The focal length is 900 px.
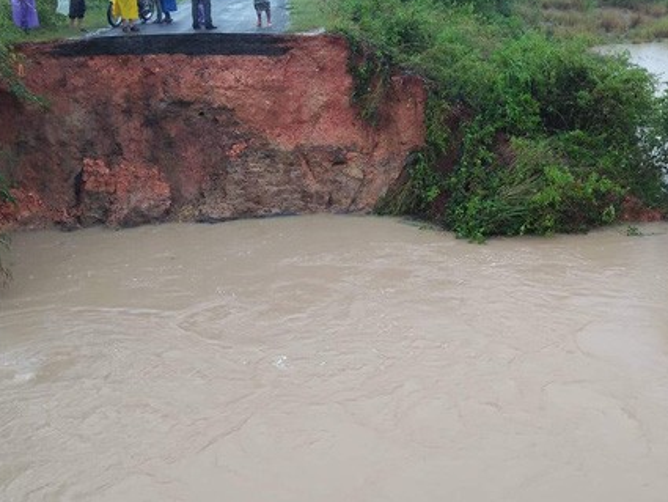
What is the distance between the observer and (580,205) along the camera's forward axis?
10.8 m

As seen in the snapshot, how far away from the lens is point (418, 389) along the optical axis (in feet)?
23.4

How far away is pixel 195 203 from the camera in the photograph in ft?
38.4

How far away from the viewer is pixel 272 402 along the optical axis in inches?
280

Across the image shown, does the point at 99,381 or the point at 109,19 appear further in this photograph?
the point at 109,19

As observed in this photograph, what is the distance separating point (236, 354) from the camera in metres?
8.05

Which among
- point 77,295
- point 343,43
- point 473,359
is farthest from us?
point 343,43

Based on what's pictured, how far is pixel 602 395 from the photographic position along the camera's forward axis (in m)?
6.84

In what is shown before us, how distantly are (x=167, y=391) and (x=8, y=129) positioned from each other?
5.39m

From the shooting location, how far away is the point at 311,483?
19.5 feet

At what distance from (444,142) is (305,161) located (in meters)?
1.81

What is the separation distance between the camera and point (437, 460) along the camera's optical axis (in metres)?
6.11

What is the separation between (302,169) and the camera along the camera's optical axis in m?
11.8

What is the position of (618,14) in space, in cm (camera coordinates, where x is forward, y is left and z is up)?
(3031, -966, 801)

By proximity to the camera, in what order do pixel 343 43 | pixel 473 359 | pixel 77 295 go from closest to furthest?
pixel 473 359 → pixel 77 295 → pixel 343 43

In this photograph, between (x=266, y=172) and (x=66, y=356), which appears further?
(x=266, y=172)

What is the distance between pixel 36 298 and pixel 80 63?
10.8 feet

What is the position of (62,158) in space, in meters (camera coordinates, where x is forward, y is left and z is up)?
(11.58, 3.35, 1.14)

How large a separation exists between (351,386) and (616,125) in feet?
20.0

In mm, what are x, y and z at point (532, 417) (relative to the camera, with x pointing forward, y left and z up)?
(6597, -1485, -1250)

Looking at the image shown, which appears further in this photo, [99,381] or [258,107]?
[258,107]

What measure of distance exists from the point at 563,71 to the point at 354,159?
2925 mm

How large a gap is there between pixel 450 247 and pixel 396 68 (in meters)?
2.59
